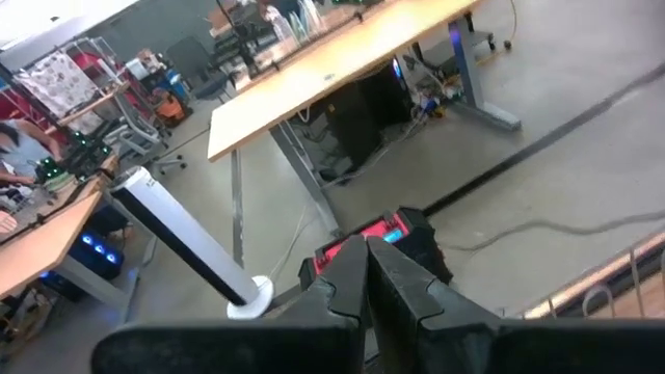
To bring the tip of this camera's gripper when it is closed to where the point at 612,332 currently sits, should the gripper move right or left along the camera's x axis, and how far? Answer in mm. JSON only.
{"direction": "right", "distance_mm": 19}

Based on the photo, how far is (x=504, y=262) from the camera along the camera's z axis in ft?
4.525

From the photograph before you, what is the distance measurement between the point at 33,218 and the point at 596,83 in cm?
367.8

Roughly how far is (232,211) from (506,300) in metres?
2.052

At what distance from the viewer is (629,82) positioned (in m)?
1.796

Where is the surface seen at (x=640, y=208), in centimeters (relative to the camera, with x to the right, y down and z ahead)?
(118.5, 7.0, 129.3)

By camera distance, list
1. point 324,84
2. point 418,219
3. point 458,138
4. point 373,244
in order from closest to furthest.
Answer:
point 373,244 → point 418,219 → point 324,84 → point 458,138

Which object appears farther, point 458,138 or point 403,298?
point 458,138

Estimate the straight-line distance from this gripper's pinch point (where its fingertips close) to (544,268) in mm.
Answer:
1452

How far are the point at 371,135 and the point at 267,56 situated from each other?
0.880 meters

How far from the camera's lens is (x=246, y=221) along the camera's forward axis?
2.466 metres

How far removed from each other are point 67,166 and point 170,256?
3.408 feet

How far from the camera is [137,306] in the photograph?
227.4 cm

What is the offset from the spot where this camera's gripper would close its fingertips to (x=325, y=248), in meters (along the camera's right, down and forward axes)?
(-0.048, 0.208, 1.199)

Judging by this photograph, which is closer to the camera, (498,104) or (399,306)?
(399,306)

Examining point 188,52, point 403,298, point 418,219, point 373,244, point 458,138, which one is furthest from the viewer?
point 188,52

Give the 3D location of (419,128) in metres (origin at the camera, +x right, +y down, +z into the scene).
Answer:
(0.587, -0.434, 2.357)

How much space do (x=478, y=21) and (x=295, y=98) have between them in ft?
8.399

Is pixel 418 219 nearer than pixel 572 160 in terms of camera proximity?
Yes

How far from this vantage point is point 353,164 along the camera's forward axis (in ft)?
7.445

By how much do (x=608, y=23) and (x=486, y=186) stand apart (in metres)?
1.651

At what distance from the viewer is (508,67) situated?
242.1 cm

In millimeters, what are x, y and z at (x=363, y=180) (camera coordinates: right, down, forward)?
(180, -65, 2199)

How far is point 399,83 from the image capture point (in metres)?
2.367

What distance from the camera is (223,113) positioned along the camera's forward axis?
1912 mm

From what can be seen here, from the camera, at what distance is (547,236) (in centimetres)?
137.8

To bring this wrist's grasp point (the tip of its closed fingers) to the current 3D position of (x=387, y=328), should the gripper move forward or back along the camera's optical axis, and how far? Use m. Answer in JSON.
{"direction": "back", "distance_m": 0.030}
